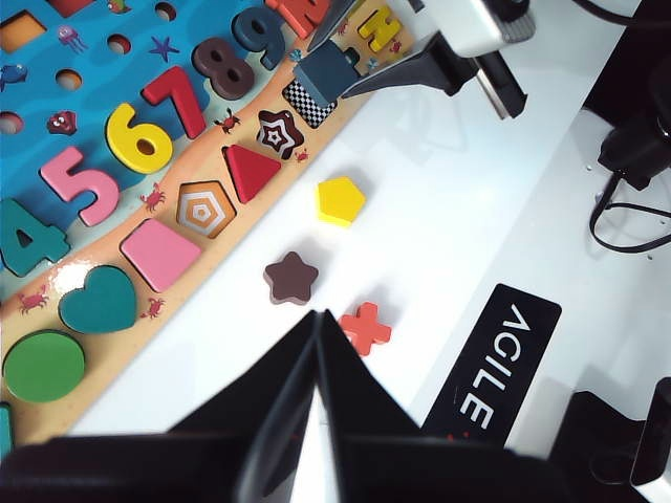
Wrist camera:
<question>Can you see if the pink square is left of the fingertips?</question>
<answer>yes</answer>
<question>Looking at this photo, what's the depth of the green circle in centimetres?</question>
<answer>23.2 cm</answer>
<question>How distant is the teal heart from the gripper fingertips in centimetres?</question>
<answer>16.5 cm</answer>
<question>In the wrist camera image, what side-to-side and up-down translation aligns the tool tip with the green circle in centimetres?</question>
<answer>left 14.3 cm, down 7.5 cm</answer>
